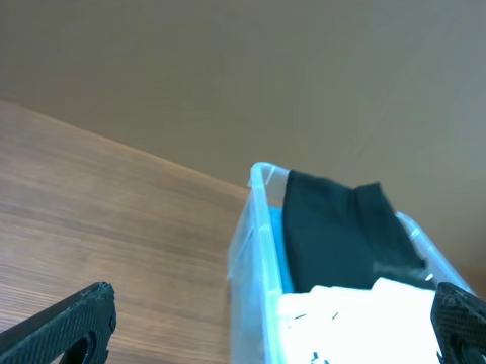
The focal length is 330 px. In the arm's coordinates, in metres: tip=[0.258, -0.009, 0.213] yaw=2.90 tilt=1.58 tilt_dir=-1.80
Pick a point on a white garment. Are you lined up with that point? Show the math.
White garment: pixel (346, 327)
Going straight down, the gripper lands: below the image
Error right in the image: about 0.112 m
Error up in the image: about 0.116 m
Image right, in the arm's axes = (cos(yaw), sin(yaw)) = (cos(2.90), sin(2.90)) = (-0.971, 0.239)
Image up, in the arm's axes = (-sin(yaw), cos(yaw)) = (-0.239, -0.971)
Move = error right * image right + error up * image up = 0.112 * (-0.971, 0.239) + 0.116 * (-0.239, -0.971) = (-0.136, -0.086) m
New position = tip + move = (0.258, -0.009) + (-0.136, -0.086) = (0.122, -0.095) m
Distance to move = sqrt((-0.136)^2 + (-0.086)^2) = 0.161 m
Lined up (within 0.02 m)? 0.161 >= 0.02, so no
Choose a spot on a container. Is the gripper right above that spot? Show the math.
Container: pixel (253, 236)
Going straight down, the gripper lands: below the image
Error right in the image: about 0.028 m
Error up in the image: about 0.196 m
Image right, in the arm's axes = (cos(yaw), sin(yaw)) = (cos(2.90), sin(2.90)) = (-0.971, 0.239)
Image up, in the arm's axes = (-sin(yaw), cos(yaw)) = (-0.239, -0.971)
Move = error right * image right + error up * image up = 0.028 * (-0.971, 0.239) + 0.196 * (-0.239, -0.971) = (-0.074, -0.184) m
New position = tip + move = (0.258, -0.009) + (-0.074, -0.184) = (0.184, -0.193) m
Distance to move = sqrt((-0.074)^2 + (-0.184)^2) = 0.198 m
Lined up (within 0.02 m)? 0.198 >= 0.02, so no
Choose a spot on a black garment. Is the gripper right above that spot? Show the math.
Black garment: pixel (348, 246)
Going straight down, the gripper lands: below the image
Error right in the image: about 0.140 m
Error up in the image: about 0.236 m
Image right, in the arm's axes = (cos(yaw), sin(yaw)) = (cos(2.90), sin(2.90)) = (-0.971, 0.239)
Image up, in the arm's axes = (-sin(yaw), cos(yaw)) = (-0.239, -0.971)
Move = error right * image right + error up * image up = 0.140 * (-0.971, 0.239) + 0.236 * (-0.239, -0.971) = (-0.192, -0.196) m
New position = tip + move = (0.258, -0.009) + (-0.192, -0.196) = (0.066, -0.205) m
Distance to move = sqrt((-0.192)^2 + (-0.196)^2) = 0.274 m
Lined up (within 0.02 m)? 0.274 >= 0.02, so no
